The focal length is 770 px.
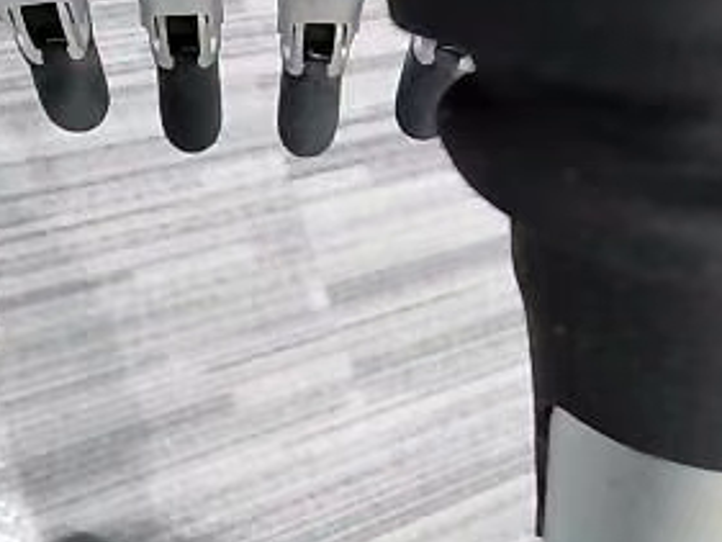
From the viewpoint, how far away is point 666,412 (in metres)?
0.070

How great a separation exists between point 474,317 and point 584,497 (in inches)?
22.59

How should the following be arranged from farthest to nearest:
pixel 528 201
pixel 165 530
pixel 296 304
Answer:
pixel 296 304 → pixel 165 530 → pixel 528 201

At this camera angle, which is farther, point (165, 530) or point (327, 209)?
point (327, 209)

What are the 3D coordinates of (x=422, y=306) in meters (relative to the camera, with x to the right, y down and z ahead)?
(0.048, 0.030, 0.630)

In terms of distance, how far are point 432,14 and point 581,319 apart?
0.029 metres

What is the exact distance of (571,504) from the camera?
0.081 m

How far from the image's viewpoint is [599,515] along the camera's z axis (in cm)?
7.9

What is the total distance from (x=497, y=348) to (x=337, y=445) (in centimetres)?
16.2

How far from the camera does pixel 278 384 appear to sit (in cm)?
56.9

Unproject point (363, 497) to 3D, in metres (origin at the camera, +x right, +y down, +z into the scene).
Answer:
(0.002, 0.173, 0.584)

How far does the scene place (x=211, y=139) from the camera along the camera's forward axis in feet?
0.648

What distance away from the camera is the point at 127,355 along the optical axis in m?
0.526

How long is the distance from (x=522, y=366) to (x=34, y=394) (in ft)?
1.279

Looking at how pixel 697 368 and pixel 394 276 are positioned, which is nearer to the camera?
pixel 697 368

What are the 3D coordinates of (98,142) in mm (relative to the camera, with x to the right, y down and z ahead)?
(-186, -91, 542)

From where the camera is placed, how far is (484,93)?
6.7cm

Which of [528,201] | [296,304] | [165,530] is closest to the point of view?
[528,201]

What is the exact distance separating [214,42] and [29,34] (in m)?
0.038

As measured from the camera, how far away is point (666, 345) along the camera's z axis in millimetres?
66

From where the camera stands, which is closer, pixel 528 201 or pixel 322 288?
pixel 528 201

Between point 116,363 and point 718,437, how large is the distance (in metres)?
0.498

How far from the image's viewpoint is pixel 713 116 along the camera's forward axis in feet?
0.179
